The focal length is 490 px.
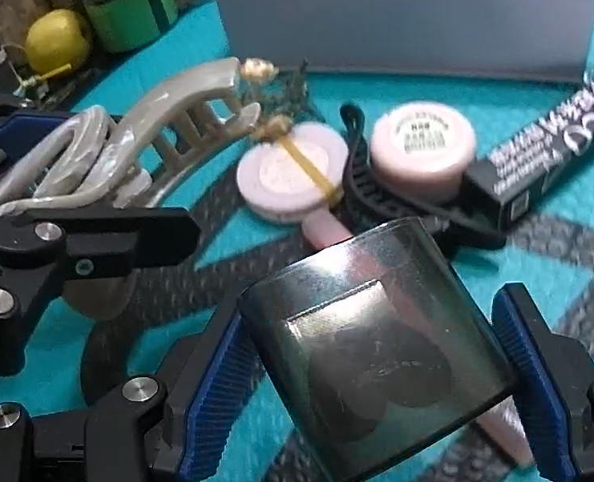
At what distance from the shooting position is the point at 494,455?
0.149 metres

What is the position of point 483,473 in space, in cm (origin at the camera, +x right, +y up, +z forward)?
(5.9, -8.2, 14.6)

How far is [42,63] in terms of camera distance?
33.6 cm

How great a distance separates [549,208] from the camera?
19.6 cm

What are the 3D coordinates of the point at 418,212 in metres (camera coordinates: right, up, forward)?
(0.048, 0.011, 0.194)

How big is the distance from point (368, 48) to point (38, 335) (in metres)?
0.234

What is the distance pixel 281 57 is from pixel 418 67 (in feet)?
0.275

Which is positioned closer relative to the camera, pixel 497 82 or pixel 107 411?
pixel 107 411

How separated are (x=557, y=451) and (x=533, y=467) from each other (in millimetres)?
97

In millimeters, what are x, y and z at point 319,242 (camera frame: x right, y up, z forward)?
(9, -1, 203)

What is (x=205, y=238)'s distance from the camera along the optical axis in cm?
23.0

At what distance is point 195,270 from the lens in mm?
220

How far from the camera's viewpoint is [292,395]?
0.099 metres

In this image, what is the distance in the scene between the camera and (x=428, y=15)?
0.767ft

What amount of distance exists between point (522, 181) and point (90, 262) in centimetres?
16.3

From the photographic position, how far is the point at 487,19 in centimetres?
22.4

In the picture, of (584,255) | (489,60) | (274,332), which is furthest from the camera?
(489,60)

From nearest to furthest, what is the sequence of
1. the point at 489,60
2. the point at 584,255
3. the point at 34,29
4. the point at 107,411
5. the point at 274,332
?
the point at 107,411
the point at 274,332
the point at 584,255
the point at 489,60
the point at 34,29

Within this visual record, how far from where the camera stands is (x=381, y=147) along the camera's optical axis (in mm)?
211

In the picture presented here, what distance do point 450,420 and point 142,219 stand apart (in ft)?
0.303

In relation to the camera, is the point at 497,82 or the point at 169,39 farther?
the point at 169,39

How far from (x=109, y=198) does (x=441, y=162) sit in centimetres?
13.3
